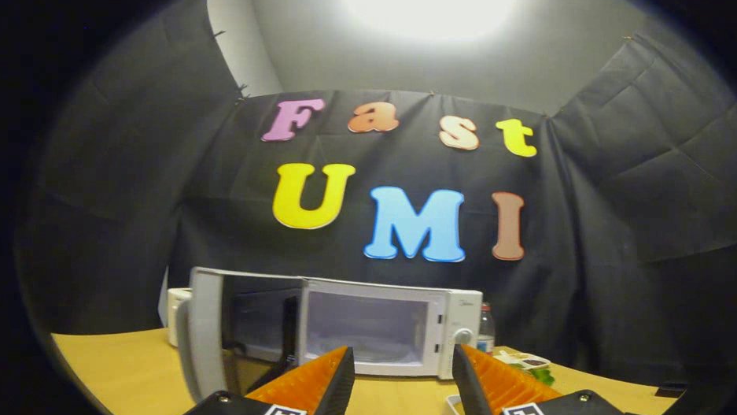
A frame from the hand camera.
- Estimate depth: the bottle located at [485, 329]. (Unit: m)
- It's roughly 0.448 metres from the lens.
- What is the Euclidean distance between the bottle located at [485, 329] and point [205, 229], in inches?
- Roughly 40.8 inches in a straight line.
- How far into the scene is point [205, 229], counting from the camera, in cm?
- Its depth is about 89.2 centimetres.
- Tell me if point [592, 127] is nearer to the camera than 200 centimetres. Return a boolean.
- True
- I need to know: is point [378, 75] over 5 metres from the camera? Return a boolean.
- False
